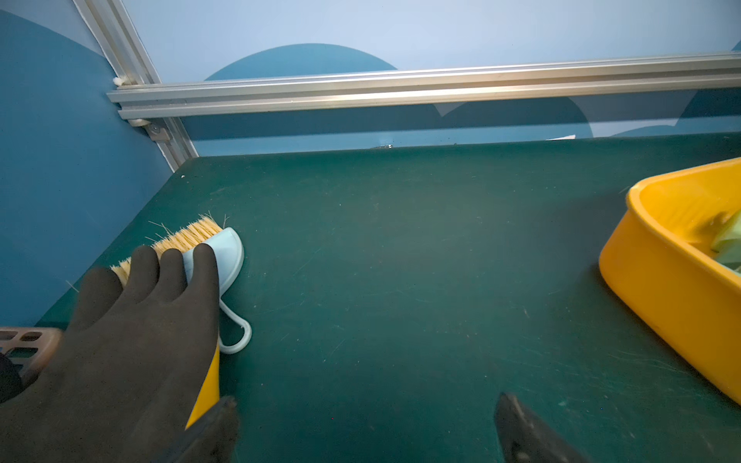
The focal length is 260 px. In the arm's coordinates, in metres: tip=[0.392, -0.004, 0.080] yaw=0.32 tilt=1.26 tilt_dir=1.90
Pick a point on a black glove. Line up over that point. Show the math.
Black glove: at (106, 406)
Spot straight below the gripper: (372, 438)
Gap right in the image ≈ -0.133 m
Gap up in the image ≈ 0.007 m
Image right, in the arm's axes = (cos(yaw), sin(yaw)) = (cos(0.32), sin(0.32)) = (0.949, 0.315)
Image up, in the arm's axes = (-sin(yaw), cos(yaw)) = (-0.315, 0.949)
Move = gap right × image right + gap up × image up = -0.133 × (0.949, 0.315) + 0.007 × (-0.315, 0.949) = (-0.128, -0.035) m
Goal = tip + move = (0.392, -0.004) + (-0.128, -0.035) = (0.264, -0.039) m
Length of the move = √((-0.128)² + (-0.035)²) = 0.133 m
Lined up to begin with (within 0.02 m)? 0.133 ≥ 0.02, so no
